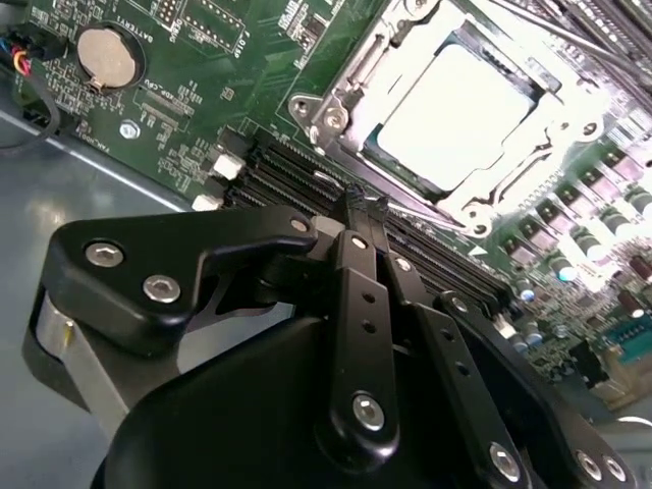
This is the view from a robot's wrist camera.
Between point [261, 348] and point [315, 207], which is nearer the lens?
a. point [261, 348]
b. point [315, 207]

a

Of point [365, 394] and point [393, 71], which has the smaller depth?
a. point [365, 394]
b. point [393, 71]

a

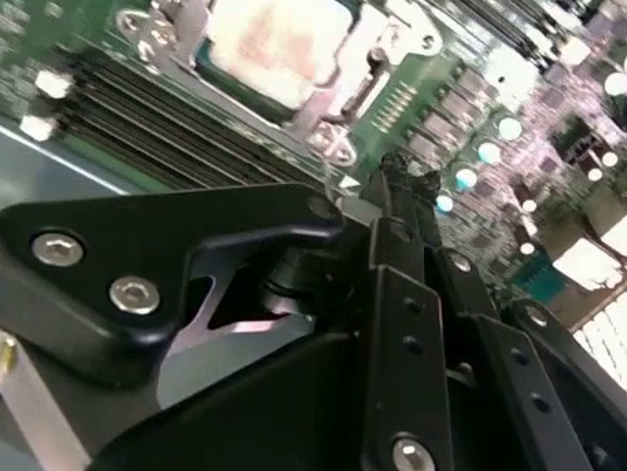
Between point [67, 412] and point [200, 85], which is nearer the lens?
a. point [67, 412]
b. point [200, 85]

a

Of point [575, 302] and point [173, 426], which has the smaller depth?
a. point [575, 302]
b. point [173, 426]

b

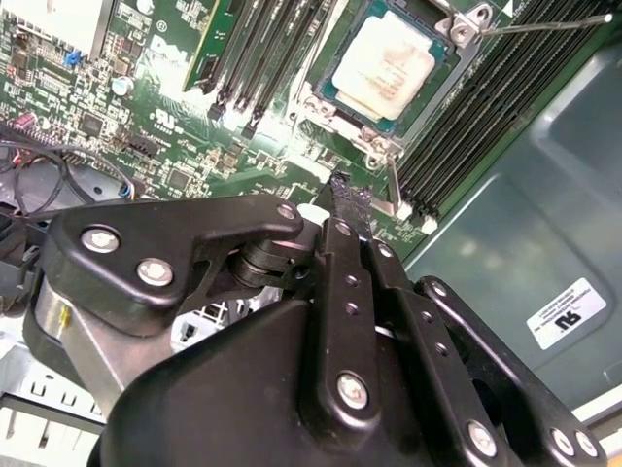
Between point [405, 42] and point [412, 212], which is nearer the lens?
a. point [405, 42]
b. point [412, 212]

a

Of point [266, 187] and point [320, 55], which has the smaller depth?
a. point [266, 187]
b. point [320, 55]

b

